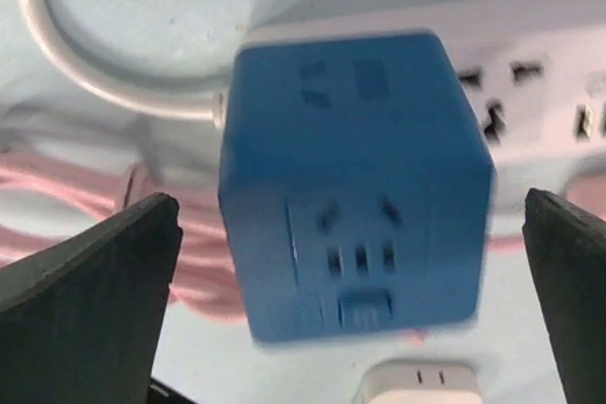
Q1. If detections are sorted by top-left-origin y in ascending order, which comes first, the white plug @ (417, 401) or the white power strip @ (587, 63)? Format: JSON
A1. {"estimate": "the white power strip"}

Q2. For a person standing where the camera is and facing the same way, which hand, right or left, is nearer to the white plug? Format: JSON
A2. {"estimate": "right"}

Q3. If a scanner read this picture from top to bottom, which of the blue plastic cube socket or the white plug would get scanned first? Format: JSON
A3. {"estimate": "the blue plastic cube socket"}

Q4. Once the picture is given a quarter turn to the left, is the blue plastic cube socket positioned lower or higher than the white power strip? Format: JSON
A4. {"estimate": "lower"}

Q5. If a fog effect that thickens with distance were added to this image, which of the white plug or the white power strip would look more washed out? Format: JSON
A5. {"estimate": "the white plug"}

Q6. To shrink the gap between the white plug and the white power strip, which way in the picture should the white plug be slid, right or left? Format: JSON
A6. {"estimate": "right"}

